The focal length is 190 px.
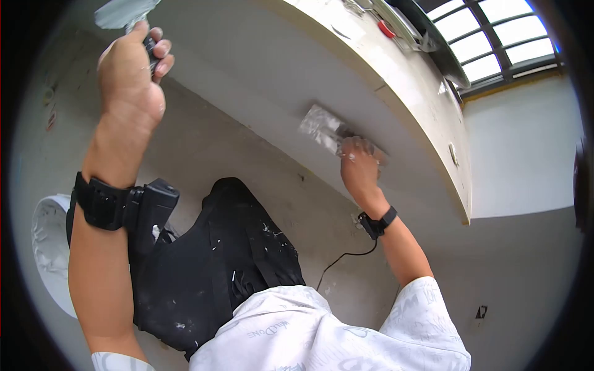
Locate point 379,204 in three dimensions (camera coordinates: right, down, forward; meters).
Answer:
(0.164, 0.041, 0.361)

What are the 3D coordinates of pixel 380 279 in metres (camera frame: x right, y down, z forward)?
(0.474, 0.556, 0.935)

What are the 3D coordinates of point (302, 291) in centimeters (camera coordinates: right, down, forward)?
(0.9, 24.8, 39.1)

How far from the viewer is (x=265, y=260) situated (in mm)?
413

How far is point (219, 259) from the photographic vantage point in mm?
334

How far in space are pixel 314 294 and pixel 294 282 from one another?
60 millimetres

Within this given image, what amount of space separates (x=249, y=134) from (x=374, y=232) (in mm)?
542

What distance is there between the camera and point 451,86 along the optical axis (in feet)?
2.15

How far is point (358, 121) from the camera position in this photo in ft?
1.25

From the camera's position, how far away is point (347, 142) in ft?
1.28

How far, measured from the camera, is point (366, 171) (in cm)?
36.7

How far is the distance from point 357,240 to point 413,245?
0.62 metres

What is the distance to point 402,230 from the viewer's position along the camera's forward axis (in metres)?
0.34

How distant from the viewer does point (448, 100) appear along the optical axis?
0.54 metres

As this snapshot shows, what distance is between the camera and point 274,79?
0.42 metres
